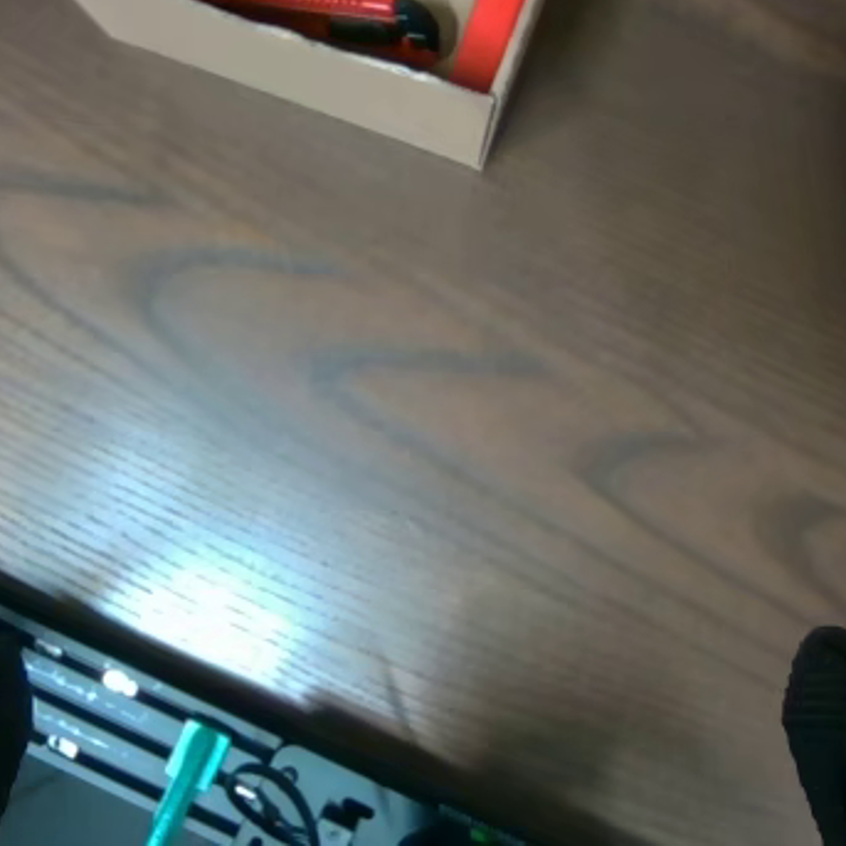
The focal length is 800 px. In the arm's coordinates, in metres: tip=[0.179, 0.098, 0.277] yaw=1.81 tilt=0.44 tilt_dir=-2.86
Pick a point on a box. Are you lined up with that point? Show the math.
Box: at (368, 92)
Where the gripper would land: (416, 476)
Error right in the image ~ -0.020 m
Error up in the image ~ 0.159 m
Image right, in the arm's axes = (cos(yaw), sin(yaw)) = (cos(1.81), sin(1.81)) = (-0.237, 0.972)
Image up, in the arm's axes = (-sin(yaw), cos(yaw)) = (-0.972, -0.237)
Move = error right * image right + error up * image up = -0.020 * (-0.237, 0.972) + 0.159 * (-0.972, -0.237) = (-0.150, -0.057) m
Target = tip + move = (0.179, 0.098) + (-0.150, -0.057) = (0.029, 0.041) m
Length of the move = sqrt((-0.150)**2 + (-0.057)**2) = 0.160 m
Lined up (within 0.02 m)? 0.160 >= 0.02, so no
